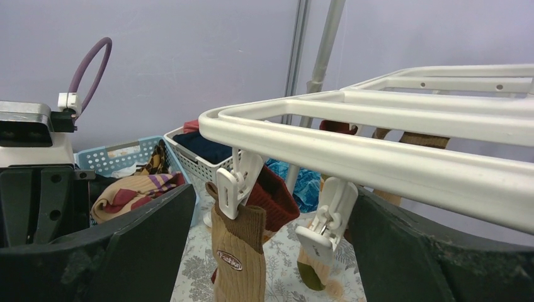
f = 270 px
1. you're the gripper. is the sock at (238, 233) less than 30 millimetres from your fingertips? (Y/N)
N
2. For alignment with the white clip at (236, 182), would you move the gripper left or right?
Left
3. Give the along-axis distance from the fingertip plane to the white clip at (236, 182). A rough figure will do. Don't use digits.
Eleven millimetres
